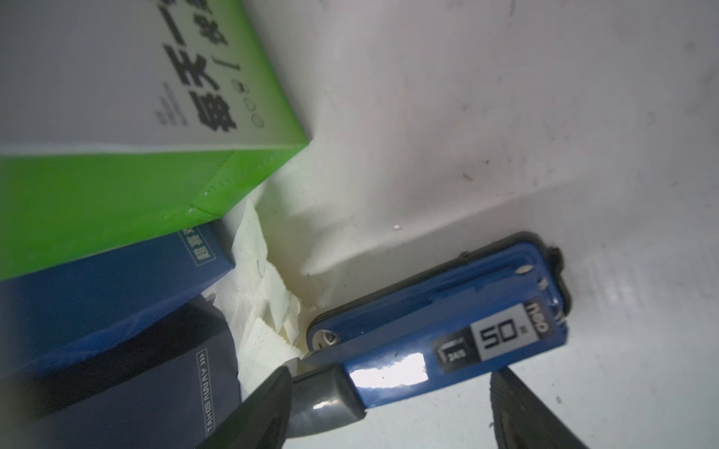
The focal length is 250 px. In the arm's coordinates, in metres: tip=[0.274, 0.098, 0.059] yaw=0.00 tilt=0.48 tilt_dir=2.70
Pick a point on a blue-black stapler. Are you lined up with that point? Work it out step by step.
Blue-black stapler: pixel (427, 342)
Going straight down, the gripper lands at: (384, 373)
Error right in the image ~ 0.015 m
Error up in the image ~ 0.014 m
Image right, in the arm's axes = (cos(yaw), sin(yaw)) = (cos(0.00), sin(0.00)) = (1.000, 0.000)
Image up, in the arm's axes = (-sin(yaw), cos(yaw)) = (0.000, 1.000)
Move = error right * image right + error up * image up = 0.015 * (1.000, 0.000) + 0.014 * (0.000, 1.000) = (0.015, 0.014) m
New position = tip + move = (0.274, 0.098) + (0.015, 0.014) = (0.289, 0.112) m
Length of the move = sqrt(0.015**2 + 0.014**2) = 0.021 m
Lined up (within 0.02 m)? 0.021 >= 0.02, so no
